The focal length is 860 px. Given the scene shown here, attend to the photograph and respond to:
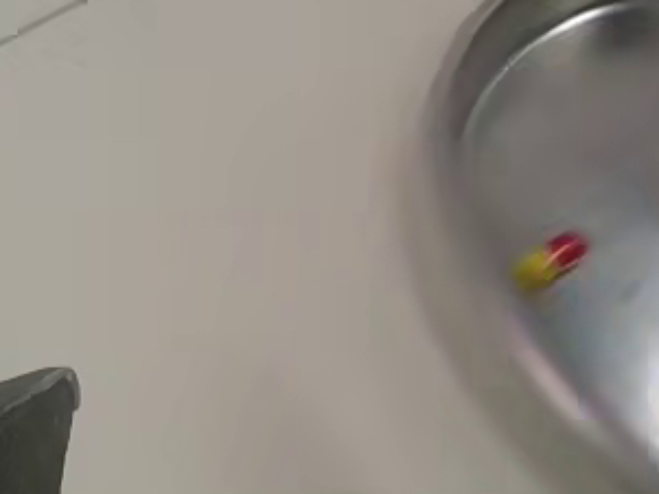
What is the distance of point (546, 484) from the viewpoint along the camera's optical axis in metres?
0.177

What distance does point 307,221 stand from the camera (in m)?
0.220

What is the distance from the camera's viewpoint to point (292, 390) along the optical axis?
19.6 cm

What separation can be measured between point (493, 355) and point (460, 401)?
1.3cm

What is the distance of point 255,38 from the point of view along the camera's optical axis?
0.257 meters

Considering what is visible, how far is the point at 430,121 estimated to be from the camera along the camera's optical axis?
215mm

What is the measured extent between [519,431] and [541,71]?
0.095 meters

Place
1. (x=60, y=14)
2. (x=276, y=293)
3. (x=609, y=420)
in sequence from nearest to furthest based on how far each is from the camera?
(x=609, y=420) < (x=276, y=293) < (x=60, y=14)

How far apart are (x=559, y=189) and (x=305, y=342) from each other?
7.3cm

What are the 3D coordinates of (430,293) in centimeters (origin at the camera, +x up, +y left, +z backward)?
(-1.2, -2.4, -20.5)

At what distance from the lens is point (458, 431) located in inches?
7.34

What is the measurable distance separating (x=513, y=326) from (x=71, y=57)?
0.163 meters

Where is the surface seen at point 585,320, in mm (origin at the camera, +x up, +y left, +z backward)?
(-17, -59, -196)

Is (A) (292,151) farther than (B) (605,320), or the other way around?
(A) (292,151)

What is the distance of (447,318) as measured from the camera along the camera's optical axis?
0.660 feet

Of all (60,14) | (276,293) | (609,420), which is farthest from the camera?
(60,14)

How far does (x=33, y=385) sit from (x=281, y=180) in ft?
0.475

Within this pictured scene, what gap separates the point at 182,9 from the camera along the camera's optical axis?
27.0cm

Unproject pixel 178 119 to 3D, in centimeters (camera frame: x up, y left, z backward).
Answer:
(3.6, 4.2, -24.6)

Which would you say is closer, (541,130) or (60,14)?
(541,130)

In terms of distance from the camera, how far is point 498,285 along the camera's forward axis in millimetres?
192

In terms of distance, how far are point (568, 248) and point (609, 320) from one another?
1.9 cm
